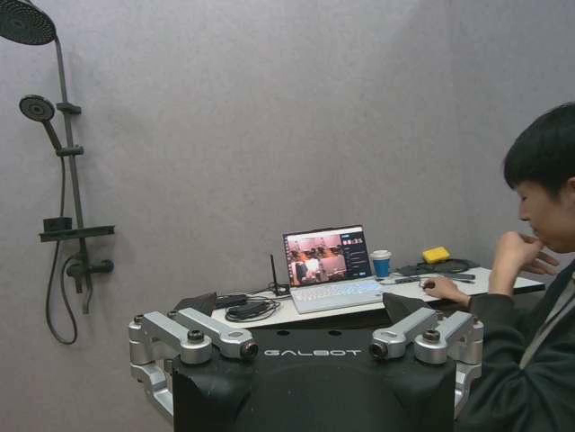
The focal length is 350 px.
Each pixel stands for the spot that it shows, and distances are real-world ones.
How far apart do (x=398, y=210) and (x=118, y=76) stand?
57.11 inches

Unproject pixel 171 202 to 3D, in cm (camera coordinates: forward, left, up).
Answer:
(161.9, 51.9, 7.2)

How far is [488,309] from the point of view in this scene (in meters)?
0.57

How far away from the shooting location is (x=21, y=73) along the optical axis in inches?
61.43

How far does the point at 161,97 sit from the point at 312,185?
0.81m

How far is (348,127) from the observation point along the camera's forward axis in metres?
1.68

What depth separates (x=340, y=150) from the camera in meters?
1.68

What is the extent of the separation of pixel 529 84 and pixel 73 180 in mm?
1861

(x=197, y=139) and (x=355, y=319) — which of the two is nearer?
(x=355, y=319)

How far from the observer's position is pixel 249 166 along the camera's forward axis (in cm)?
164.4

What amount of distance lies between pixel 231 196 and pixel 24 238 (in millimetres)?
947

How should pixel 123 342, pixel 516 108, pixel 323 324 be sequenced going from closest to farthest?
pixel 323 324 → pixel 516 108 → pixel 123 342

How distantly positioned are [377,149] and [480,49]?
0.59m

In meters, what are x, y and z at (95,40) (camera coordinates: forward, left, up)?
(1.582, 0.855, 0.803)

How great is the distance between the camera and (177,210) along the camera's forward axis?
5.318 ft

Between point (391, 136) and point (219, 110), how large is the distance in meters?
0.83

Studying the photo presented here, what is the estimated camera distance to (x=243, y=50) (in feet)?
5.36

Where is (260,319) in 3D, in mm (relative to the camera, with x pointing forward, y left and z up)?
(1185, 80, -345)

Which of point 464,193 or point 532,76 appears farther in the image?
point 464,193

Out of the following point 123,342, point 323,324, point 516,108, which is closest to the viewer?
point 323,324

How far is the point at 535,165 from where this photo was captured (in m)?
0.60

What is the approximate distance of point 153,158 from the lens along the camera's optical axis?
1610mm

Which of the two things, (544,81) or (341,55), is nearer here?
(544,81)
